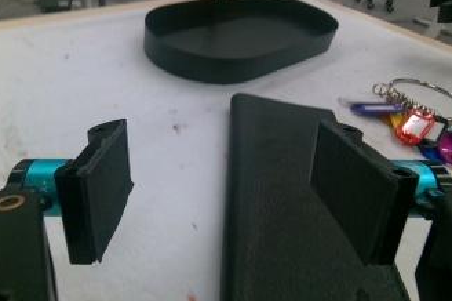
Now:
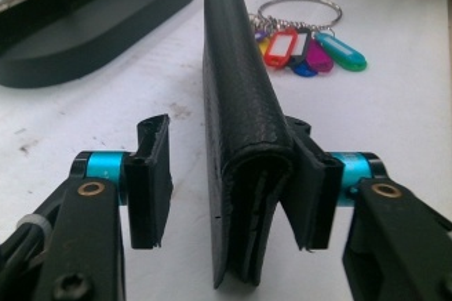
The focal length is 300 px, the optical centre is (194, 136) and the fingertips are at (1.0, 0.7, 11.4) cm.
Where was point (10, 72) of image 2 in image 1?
[165, 56]
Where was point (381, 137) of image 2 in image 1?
out of view
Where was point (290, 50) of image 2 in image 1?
[424, 133]
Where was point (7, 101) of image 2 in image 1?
[161, 81]
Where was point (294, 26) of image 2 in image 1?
[430, 113]
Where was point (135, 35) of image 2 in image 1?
[274, 66]
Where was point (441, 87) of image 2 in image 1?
out of view
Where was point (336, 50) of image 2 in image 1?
out of view
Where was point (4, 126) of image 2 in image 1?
[159, 102]
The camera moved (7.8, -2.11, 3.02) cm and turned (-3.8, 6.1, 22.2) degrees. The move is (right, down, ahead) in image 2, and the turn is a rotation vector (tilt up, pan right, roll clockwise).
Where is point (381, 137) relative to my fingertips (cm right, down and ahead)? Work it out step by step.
Same point in image 1: out of view, so can't triangulate
Depth by eye ≈ 19.5 cm
Right of the camera = (x − centre x) × depth / focal length = (381 − 194) × 19.5 / 300 = 12.2 cm
Down from the camera = (y − centre y) × depth / focal length = (137 − 136) × 19.5 / 300 = 0.1 cm
From the fingertips = (right, down, depth) − fingertips = (12.2, 0.1, 19.5) − (1.0, 0.7, 11.4) = (11.2, -0.6, 8.1) cm
Between the fingers? no
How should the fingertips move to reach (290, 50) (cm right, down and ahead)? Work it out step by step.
Same point in image 1: (424, 133)
Lens distortion: small
Without the rotation = (424, 133) rotated by (3.8, -6.1, -22.2) degrees = (360, 38)
Parallax in x = 360 − 290 = 70 px
Pixels from centre = 360 − 194 = 166 px
Depth = (focal length × move right − pixels from centre × move ahead) / parallax = (300 × 7.8 − 166 × 3.02) / 70 = (2340 − 501.32) / 70 = 1838.68 / 70 = 26.3 cm
Right of the camera = (x − centre x) × depth / focal length = (290 − 194) × 26.3 / 300 = 8.4 cm
Down from the camera = (y − centre y) × depth / focal length = (50 − 136) × 26.3 / 300 = -7.5 cm
From the fingertips = (right, down, depth) − fingertips = (8.4, -7.5, 26.3) − (1.0, 0.7, 11.4) = (7.4, -8.2, 14.9) cm
Between the fingers? no
